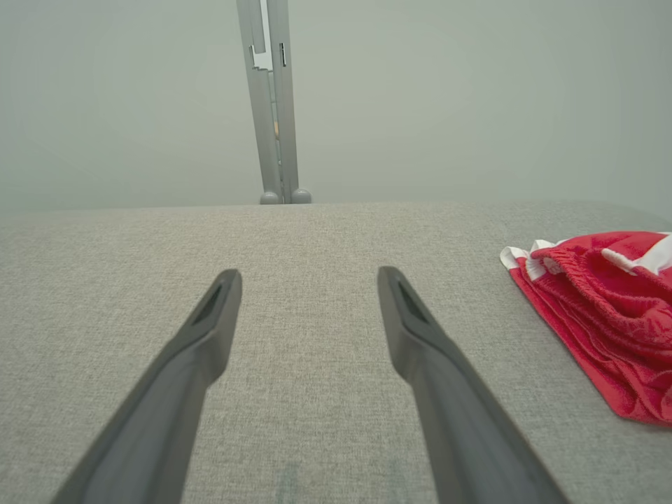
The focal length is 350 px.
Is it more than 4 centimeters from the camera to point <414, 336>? yep
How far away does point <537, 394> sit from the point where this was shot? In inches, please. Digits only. 8.0
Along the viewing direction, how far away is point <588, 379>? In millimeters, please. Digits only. 213
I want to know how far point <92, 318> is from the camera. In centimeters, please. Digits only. 23.3
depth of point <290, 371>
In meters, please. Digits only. 0.205
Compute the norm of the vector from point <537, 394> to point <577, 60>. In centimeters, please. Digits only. 63.3
